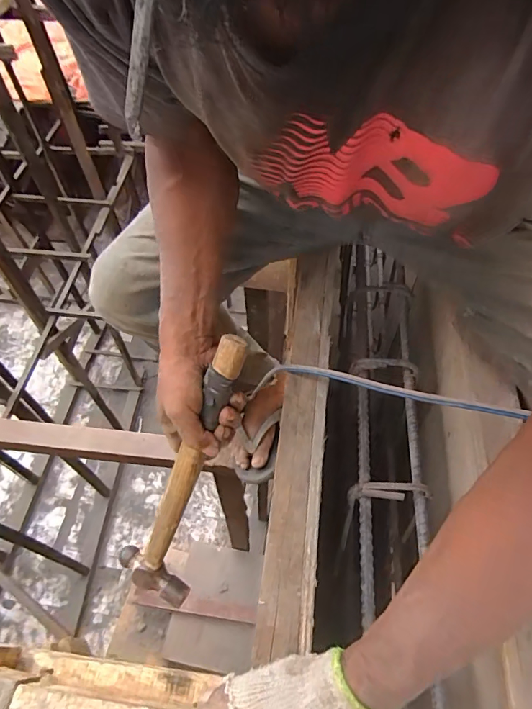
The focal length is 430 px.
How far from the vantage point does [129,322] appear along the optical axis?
0.573 metres

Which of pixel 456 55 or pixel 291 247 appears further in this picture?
pixel 291 247

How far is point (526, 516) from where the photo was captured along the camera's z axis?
0.829ft

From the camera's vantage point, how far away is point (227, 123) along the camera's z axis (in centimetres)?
28.0

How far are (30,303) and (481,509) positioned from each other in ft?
9.224

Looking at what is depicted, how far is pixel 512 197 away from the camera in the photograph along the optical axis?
245 millimetres

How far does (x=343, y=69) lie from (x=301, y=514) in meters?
0.340

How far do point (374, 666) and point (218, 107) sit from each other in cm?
36.7

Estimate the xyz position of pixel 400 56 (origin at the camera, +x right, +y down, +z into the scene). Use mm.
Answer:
(59, -131, 189)

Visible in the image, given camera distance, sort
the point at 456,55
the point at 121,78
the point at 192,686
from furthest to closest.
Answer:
the point at 192,686
the point at 121,78
the point at 456,55

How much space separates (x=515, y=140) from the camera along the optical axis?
0.668 ft

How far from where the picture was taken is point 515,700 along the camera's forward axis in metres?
0.323

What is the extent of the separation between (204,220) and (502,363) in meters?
0.345

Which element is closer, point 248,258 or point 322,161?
point 322,161

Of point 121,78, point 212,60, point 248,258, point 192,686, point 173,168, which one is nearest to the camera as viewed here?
point 212,60

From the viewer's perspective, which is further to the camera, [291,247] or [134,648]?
[134,648]

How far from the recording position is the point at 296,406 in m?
0.457

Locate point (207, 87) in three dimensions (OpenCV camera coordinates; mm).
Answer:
(-35, -159, 256)

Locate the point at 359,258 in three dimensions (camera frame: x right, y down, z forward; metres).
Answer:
(0.141, -0.146, 0.651)

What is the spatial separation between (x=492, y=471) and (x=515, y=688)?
0.182m

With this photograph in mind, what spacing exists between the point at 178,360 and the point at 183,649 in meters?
1.449

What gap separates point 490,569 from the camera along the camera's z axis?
26.1 centimetres

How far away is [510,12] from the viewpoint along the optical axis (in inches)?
6.35
